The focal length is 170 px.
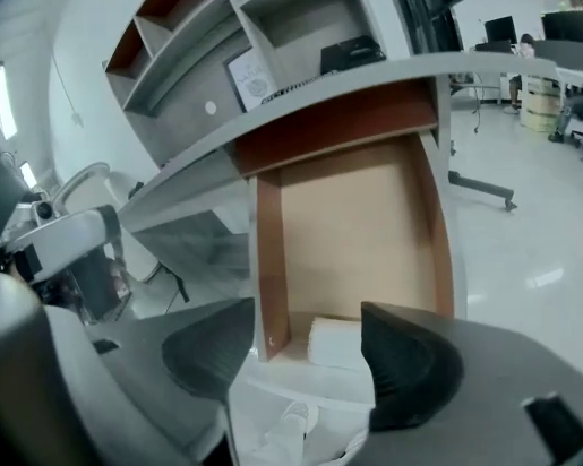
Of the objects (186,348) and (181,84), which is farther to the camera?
(181,84)

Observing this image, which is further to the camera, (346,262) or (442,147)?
(346,262)

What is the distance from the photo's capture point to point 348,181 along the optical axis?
0.610 feet

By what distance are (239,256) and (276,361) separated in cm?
64.1

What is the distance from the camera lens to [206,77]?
42.0cm

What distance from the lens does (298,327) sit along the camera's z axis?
0.646 feet

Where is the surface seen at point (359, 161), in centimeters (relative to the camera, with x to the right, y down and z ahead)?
(8.1, -8.6, 18.3)

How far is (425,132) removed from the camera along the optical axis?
0.348ft

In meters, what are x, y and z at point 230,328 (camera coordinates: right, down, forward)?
(-0.031, 0.048, 0.079)

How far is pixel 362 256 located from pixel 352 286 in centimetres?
3.5

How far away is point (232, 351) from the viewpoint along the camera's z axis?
0.260ft

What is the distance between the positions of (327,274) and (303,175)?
4.97 inches

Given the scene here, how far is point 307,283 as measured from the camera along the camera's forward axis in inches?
7.74

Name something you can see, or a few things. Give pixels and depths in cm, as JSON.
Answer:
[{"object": "open drawer", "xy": [351, 205], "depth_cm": 18.2}]

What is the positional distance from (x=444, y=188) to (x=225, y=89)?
0.668 m

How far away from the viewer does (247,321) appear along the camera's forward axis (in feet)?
0.315

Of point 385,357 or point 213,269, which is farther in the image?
point 213,269

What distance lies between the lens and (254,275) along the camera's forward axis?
0.172 m
